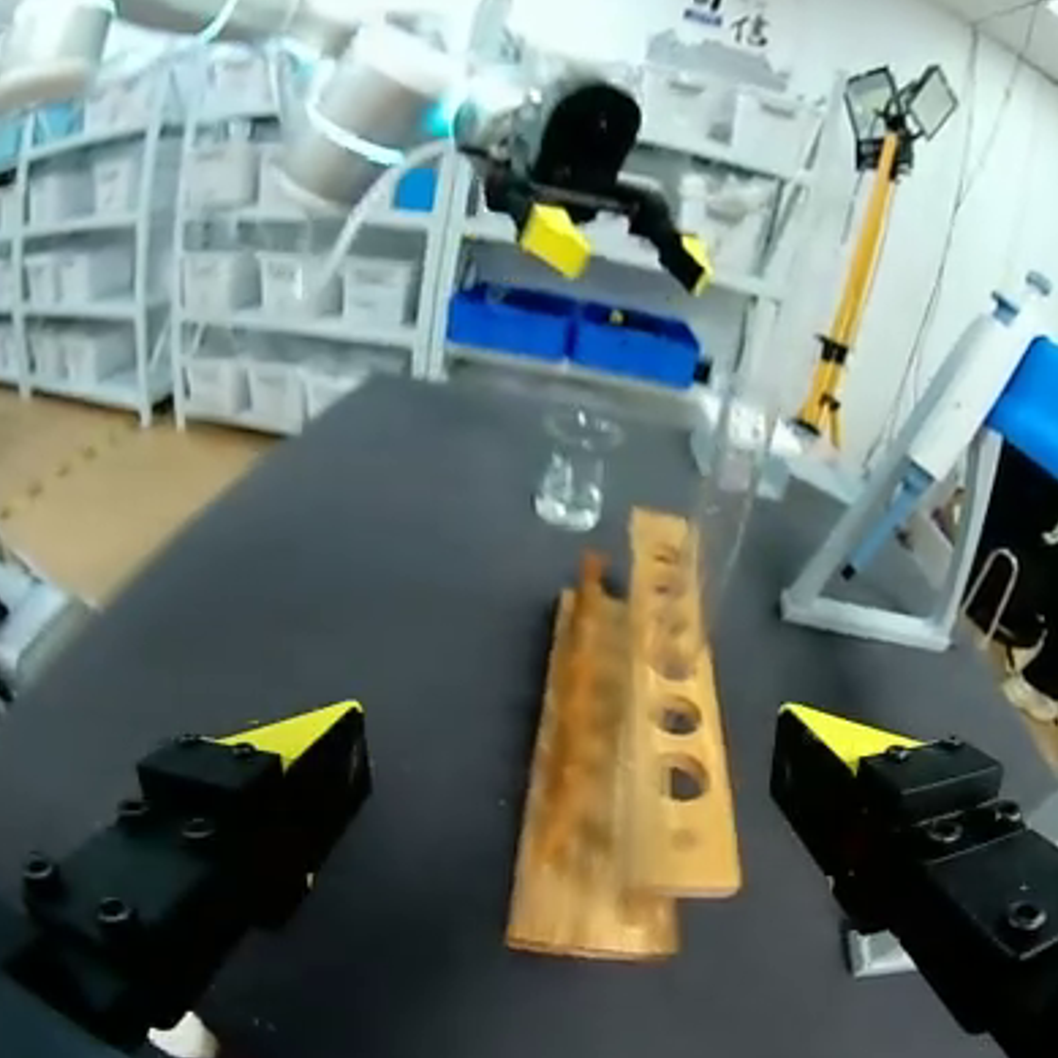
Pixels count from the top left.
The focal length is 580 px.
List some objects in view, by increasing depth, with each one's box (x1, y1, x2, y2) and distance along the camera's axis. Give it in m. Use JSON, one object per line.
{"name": "glass beaker", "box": [533, 408, 623, 533], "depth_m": 0.472}
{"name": "white storage bin", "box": [201, 49, 277, 117], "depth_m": 1.434}
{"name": "white storage bin", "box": [732, 87, 816, 171], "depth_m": 1.495}
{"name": "white storage bin", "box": [639, 65, 726, 147], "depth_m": 1.514}
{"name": "white storage bin", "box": [185, 141, 261, 209], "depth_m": 1.540}
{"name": "blue plastic bin", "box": [394, 166, 438, 212], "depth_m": 1.704}
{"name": "blue plastic bin", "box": [446, 286, 577, 362], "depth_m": 1.789}
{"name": "white storage bin", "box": [182, 250, 258, 315], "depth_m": 1.792}
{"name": "blue plastic bin", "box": [571, 305, 702, 389], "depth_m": 1.797}
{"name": "white storage bin", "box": [258, 253, 340, 318], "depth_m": 1.817}
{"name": "white storage bin", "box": [340, 258, 416, 329], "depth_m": 1.872}
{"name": "white metal shelf", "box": [182, 310, 416, 351], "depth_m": 1.913}
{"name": "white storage bin", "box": [305, 370, 367, 422], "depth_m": 1.951}
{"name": "white storage bin", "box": [245, 359, 307, 435], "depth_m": 1.982}
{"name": "white storage bin", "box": [182, 356, 248, 416], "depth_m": 1.983}

